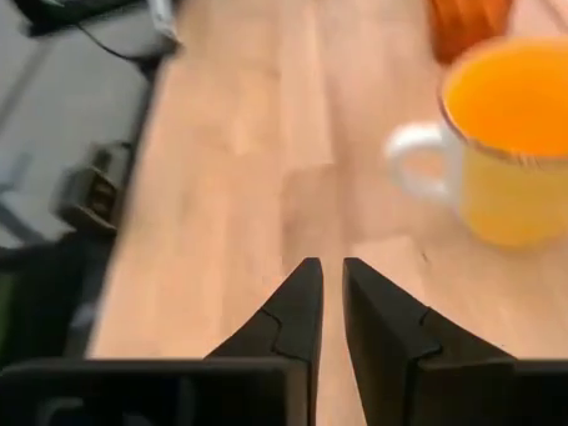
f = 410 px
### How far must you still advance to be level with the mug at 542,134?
roughly 4.8 in

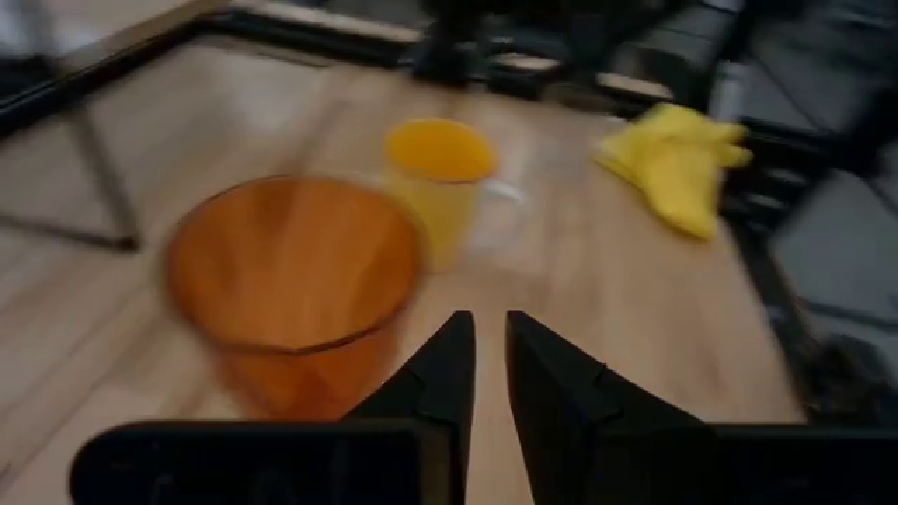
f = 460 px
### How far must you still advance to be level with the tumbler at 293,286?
roughly 3.9 in

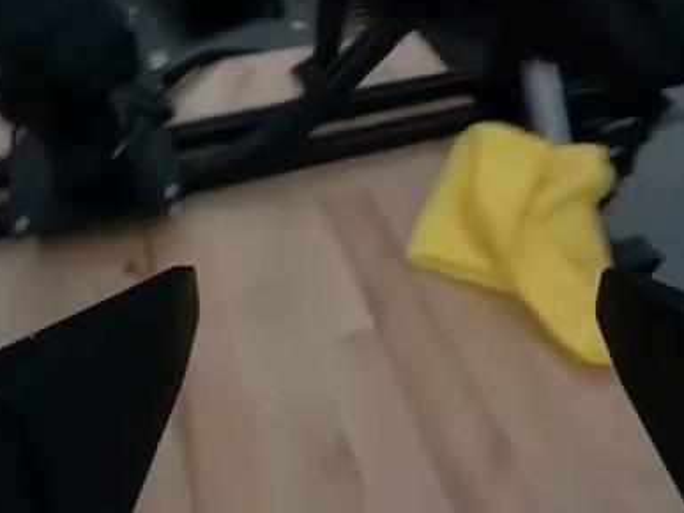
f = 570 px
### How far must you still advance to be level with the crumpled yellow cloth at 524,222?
roughly 11.2 in

